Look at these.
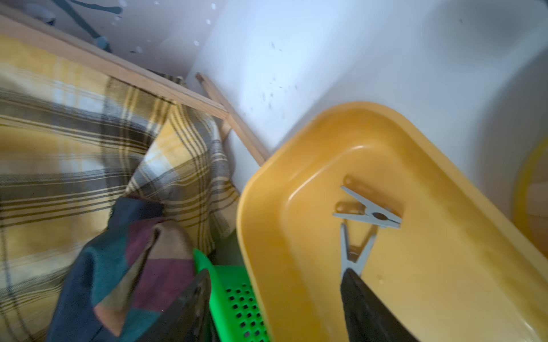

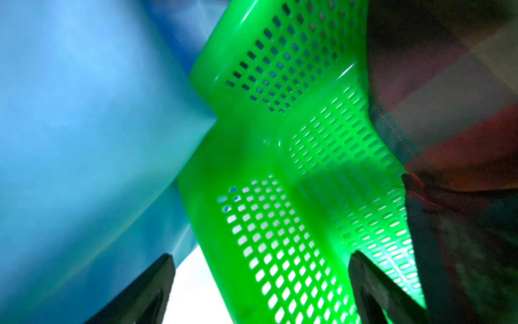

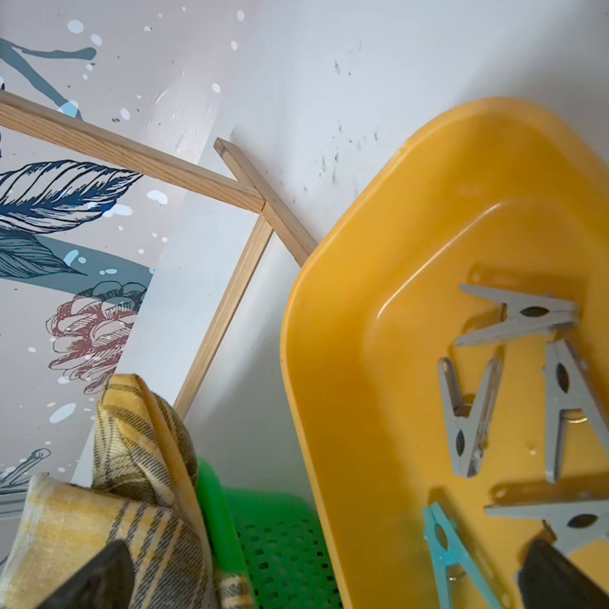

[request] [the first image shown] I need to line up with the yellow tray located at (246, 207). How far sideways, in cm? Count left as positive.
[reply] 3.0
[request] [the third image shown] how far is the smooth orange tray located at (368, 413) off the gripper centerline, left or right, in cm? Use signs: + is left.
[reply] -2.4
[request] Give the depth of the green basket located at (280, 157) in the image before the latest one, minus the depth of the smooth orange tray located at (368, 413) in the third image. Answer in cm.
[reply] -3.3
